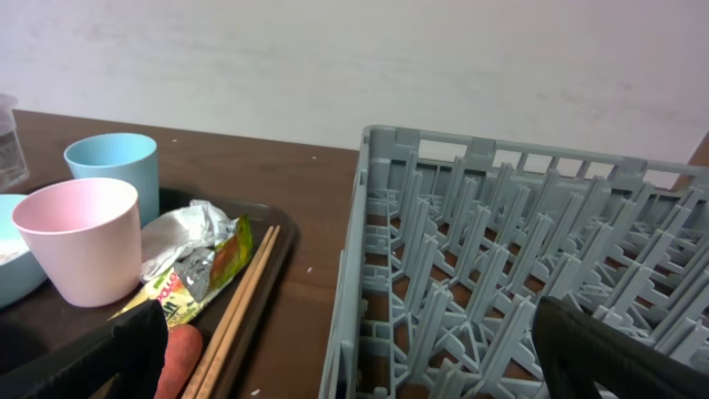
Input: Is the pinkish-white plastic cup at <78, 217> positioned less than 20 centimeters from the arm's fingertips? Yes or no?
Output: No
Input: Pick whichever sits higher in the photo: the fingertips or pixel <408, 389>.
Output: The fingertips
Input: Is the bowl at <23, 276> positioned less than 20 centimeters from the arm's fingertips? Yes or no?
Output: No
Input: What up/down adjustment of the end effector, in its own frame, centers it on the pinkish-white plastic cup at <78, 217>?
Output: Down: 6.4 centimeters
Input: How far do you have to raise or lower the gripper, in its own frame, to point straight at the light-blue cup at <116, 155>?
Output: Down: 3.9 centimeters
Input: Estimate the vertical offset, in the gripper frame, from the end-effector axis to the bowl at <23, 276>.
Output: Down: 9.9 centimeters
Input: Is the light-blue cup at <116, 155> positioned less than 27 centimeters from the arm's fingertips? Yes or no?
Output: No
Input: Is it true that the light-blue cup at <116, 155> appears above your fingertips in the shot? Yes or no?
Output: Yes
